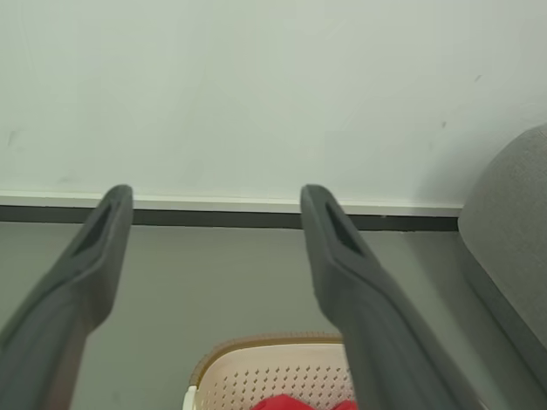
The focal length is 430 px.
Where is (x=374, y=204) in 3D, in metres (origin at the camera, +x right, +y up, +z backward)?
(0.198, 0.002, -0.874)

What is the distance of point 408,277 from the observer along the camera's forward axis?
32.46 inches

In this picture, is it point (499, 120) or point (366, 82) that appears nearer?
point (366, 82)

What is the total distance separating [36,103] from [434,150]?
2.327ft

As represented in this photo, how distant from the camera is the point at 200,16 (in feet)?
1.99

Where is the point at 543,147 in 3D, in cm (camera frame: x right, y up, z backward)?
(38.6, 8.3, -65.4)

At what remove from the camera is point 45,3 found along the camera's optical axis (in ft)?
1.81

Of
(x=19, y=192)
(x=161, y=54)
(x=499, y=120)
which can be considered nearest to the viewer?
(x=161, y=54)

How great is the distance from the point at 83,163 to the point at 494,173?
676 millimetres

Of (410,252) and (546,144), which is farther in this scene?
(410,252)

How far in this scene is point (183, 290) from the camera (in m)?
0.70

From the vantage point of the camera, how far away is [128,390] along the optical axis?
55.1cm

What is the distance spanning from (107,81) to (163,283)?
345 millimetres

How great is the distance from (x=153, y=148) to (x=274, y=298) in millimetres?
329

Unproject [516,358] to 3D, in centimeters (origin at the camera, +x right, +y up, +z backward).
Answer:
(37.5, -23.9, -71.4)

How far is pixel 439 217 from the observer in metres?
0.92

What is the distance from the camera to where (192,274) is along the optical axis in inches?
29.04

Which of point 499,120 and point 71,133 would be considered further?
point 499,120

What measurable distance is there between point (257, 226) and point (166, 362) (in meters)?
0.34

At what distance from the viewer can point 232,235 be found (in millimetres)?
834

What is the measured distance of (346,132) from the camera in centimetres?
77.3

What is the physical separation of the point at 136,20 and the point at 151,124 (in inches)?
6.62

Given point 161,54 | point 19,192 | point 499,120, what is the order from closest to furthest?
point 161,54
point 19,192
point 499,120
